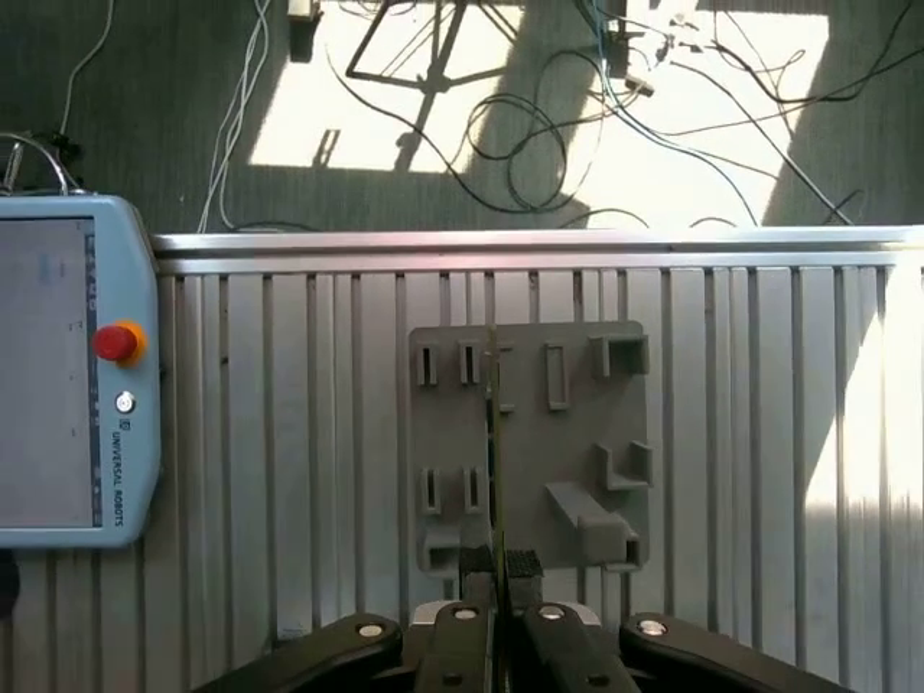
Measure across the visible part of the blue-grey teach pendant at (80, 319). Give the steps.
Physical size ≈ 29.6 cm
Edge pixels: (80, 189), (80, 546)
Apparent size = 546 − 189 = 357 px
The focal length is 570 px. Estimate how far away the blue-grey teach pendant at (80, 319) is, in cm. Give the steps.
Depth = focal length × physical size ÷ apparent size = 570 × 29.6 ÷ 357 = 47.3 cm
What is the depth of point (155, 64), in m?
1.355
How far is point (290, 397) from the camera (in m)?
0.507
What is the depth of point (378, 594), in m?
0.506
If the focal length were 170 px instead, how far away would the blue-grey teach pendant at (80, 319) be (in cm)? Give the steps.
Depth = focal length × physical size ÷ apparent size = 170 × 29.6 ÷ 357 = 14.1 cm
